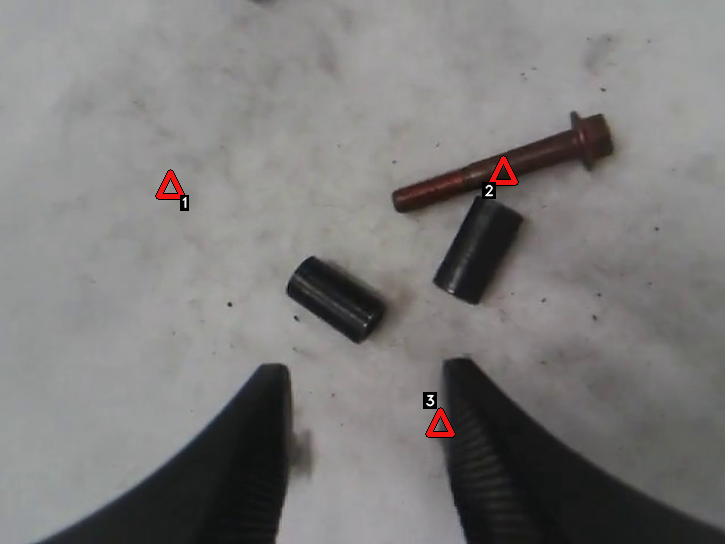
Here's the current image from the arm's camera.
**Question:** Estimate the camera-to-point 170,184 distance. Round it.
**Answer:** Depth: 23 centimetres.

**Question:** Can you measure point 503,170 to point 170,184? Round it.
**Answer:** approx 14 centimetres

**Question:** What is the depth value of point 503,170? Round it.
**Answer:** Roughly 19 centimetres.

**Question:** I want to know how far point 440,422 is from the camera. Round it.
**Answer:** Depth: 20 centimetres.

